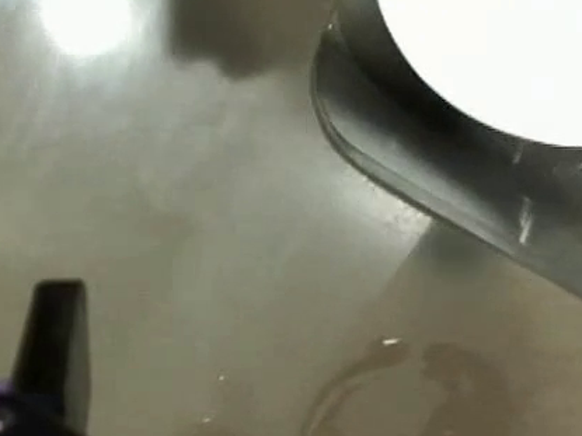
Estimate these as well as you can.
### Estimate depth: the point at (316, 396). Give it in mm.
Approximately 315 mm.

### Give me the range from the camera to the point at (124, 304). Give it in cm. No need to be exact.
Approximately 30 cm.

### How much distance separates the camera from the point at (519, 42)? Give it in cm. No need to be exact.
Approximately 39 cm.

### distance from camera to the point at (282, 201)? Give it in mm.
Approximately 293 mm.

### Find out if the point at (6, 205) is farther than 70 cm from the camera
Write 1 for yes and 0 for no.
0

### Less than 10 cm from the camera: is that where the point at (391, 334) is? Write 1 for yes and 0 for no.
0

